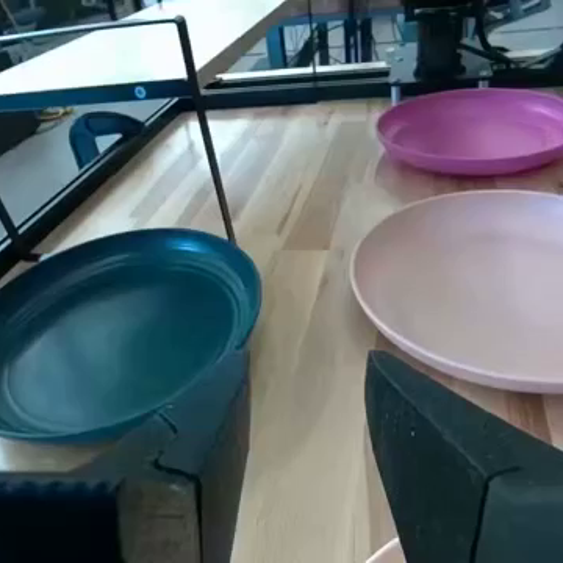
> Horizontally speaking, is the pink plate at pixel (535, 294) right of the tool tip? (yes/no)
yes
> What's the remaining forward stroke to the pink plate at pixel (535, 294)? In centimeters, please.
20.6 cm
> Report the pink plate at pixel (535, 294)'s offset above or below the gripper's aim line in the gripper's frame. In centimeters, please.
6.0 cm down
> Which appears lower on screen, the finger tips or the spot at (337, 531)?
the spot at (337, 531)
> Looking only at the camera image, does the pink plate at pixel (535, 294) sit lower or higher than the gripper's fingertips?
higher
